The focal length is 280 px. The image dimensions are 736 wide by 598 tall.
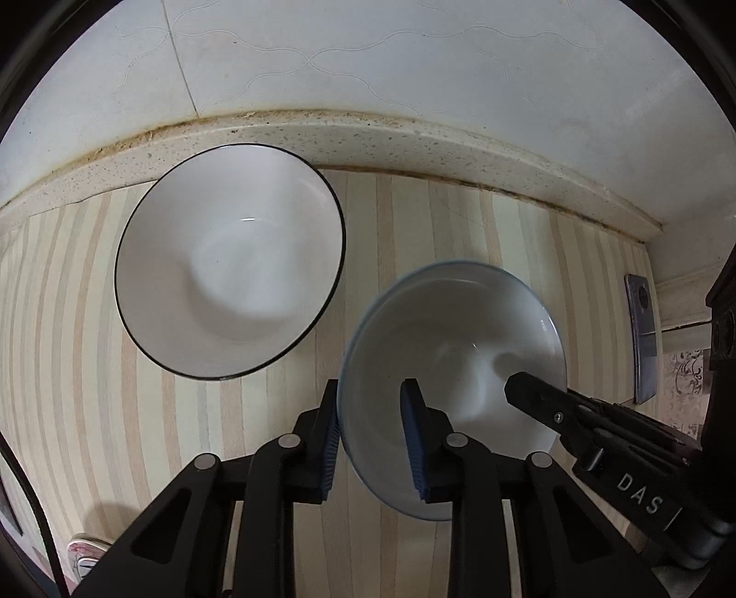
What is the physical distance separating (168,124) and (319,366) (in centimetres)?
19.5

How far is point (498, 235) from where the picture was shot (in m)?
0.20

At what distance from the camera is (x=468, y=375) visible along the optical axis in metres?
0.15

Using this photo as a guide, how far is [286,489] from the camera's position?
0.200 ft

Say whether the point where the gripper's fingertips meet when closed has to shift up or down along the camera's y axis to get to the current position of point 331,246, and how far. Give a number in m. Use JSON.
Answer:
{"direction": "up", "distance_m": 0.063}

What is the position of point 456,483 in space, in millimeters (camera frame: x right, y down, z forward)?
(23, 45, 62)

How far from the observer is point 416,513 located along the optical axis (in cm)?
9.4

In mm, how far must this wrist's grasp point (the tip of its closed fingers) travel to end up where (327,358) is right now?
40

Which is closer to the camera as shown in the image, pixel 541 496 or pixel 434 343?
pixel 541 496

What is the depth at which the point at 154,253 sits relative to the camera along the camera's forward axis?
11.3cm

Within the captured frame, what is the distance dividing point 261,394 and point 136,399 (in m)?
0.09

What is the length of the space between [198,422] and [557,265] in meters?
0.30

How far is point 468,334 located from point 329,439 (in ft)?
0.32

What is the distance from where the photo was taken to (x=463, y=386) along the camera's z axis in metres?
0.15

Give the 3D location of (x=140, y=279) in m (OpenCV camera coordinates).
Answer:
(-0.111, -0.016, 0.103)

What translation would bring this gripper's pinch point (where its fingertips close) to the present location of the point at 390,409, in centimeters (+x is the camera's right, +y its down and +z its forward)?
(1.0, 1.2, 0.2)

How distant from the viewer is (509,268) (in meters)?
0.19

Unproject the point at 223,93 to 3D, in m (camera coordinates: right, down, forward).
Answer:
(-0.087, -0.130, 0.113)

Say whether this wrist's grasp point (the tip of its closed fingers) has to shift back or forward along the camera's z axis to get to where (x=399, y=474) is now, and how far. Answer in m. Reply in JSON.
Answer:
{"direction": "back", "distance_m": 0.019}

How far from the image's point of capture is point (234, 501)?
6.2 cm

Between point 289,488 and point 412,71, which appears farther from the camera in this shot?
point 412,71

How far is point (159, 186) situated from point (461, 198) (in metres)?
0.20

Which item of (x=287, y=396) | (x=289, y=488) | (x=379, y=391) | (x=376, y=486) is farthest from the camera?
(x=287, y=396)

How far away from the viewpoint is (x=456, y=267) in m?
0.12

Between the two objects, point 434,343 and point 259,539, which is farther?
point 434,343

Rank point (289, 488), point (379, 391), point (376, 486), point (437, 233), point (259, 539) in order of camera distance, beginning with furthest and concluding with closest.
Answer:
1. point (437, 233)
2. point (379, 391)
3. point (376, 486)
4. point (289, 488)
5. point (259, 539)

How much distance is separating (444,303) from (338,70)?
0.461 ft
